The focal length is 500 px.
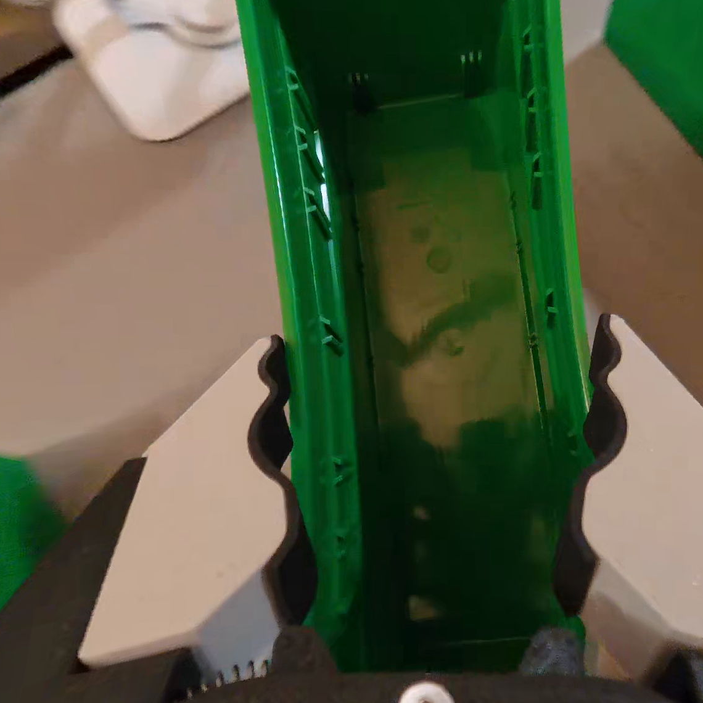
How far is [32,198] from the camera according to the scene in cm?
44.1

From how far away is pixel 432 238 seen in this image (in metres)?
0.23

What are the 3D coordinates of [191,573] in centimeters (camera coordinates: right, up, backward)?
(-2.1, -3.1, -7.1)

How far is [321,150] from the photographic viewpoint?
0.715 ft

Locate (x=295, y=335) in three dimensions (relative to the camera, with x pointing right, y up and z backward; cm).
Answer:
(-1.4, 0.4, -14.8)

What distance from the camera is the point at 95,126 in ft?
1.47

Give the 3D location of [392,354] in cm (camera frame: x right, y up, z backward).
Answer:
(2.1, -0.2, -22.7)

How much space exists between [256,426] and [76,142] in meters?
0.43

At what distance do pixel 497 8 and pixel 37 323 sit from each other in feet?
1.23

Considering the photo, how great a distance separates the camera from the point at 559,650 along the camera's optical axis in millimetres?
54

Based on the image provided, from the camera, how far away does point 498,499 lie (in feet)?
0.66

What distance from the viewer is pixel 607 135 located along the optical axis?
0.36 metres

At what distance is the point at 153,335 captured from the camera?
1.299ft

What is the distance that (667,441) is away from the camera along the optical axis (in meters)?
0.08
